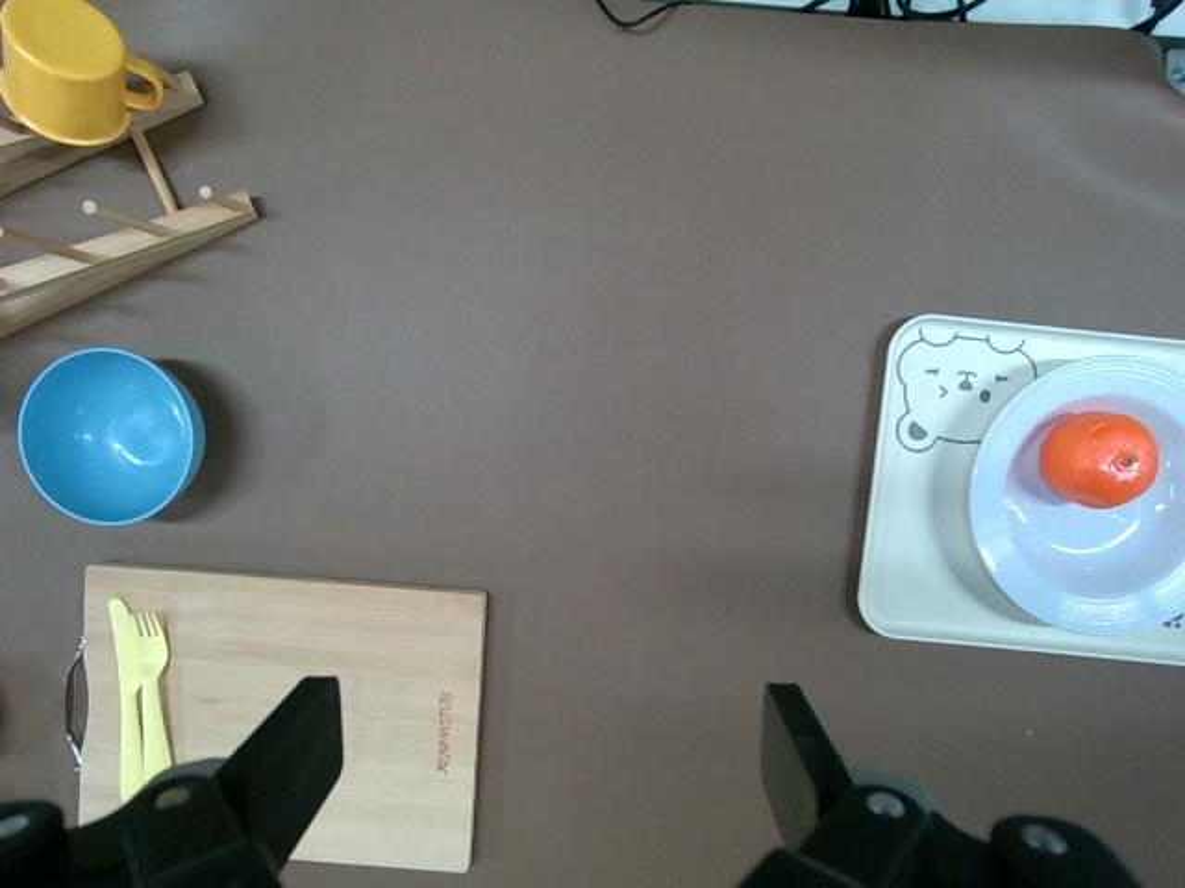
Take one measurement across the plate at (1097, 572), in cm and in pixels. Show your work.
Actual span ≈ 22.4 cm
Edges: (1077, 361), (1077, 631)
Apparent span = 631 − 361 = 270 px
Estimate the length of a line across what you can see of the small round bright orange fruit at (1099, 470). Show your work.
Actual span ≈ 7.4 cm
Edges: (1099, 411), (1099, 507)
Apparent span = 507 − 411 = 96 px
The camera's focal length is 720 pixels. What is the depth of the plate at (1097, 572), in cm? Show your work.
Depth = focal length × actual span / apparent span = 720 × 22.4 / 270 = 59.7 cm
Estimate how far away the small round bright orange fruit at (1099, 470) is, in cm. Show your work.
Depth = focal length × actual span / apparent span = 720 × 7.4 / 96 = 55.5 cm
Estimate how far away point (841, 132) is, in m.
0.581
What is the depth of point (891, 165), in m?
0.583
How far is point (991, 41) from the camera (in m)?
0.577
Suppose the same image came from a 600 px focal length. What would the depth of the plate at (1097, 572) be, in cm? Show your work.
Depth = focal length × actual span / apparent span = 600 × 22.4 / 270 = 49.8 cm
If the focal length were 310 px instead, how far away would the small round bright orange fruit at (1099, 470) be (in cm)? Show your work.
Depth = focal length × actual span / apparent span = 310 × 7.4 / 96 = 23.9 cm
